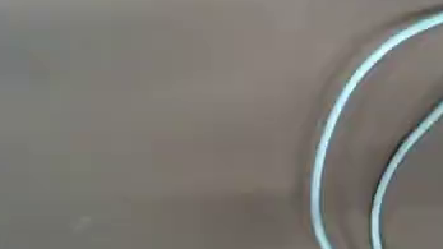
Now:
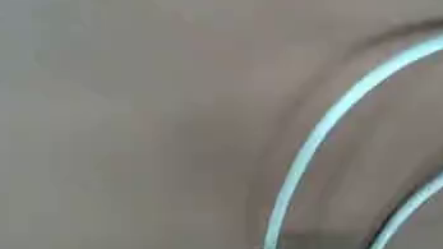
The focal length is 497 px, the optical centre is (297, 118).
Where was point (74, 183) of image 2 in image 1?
[141, 151]
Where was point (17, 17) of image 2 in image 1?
[96, 29]
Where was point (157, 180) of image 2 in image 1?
[204, 144]
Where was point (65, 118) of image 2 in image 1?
[133, 101]
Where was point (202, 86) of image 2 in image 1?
[234, 69]
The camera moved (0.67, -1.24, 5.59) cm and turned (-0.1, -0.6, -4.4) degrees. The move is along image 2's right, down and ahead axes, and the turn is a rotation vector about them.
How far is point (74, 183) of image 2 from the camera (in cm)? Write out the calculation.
Match in image 1: (141, 151)
Lens distortion: small
Without the rotation = (141, 151) rotated by (0.1, 0.6, 4.4) degrees = (145, 138)
Disparity in x = 145 - 74 = 71 px
Pixels from centre = 145 - 297 = -152 px
Depth = (focal length * move right - pixels from centre * move ahead) / disparity = (497 * 0.67 - (-152) * 5.59) / 71 = (332.99 - (-849.68)) / 71 = 1182.67 / 71 = 16.7 cm
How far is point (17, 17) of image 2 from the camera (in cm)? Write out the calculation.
Match in image 1: (96, 29)
Lens distortion: small
Without the rotation = (96, 29) rotated by (0.1, 0.6, 4.4) degrees = (109, 14)
Disparity in x = 109 - 17 = 92 px
Pixels from centre = 109 - 297 = -188 px
Depth = (focal length * move right - pixels from centre * move ahead) / disparity = (497 * 0.67 - (-188) * 5.59) / 92 = (332.99 - (-1050.92)) / 92 = 1383.91 / 92 = 15.0 cm
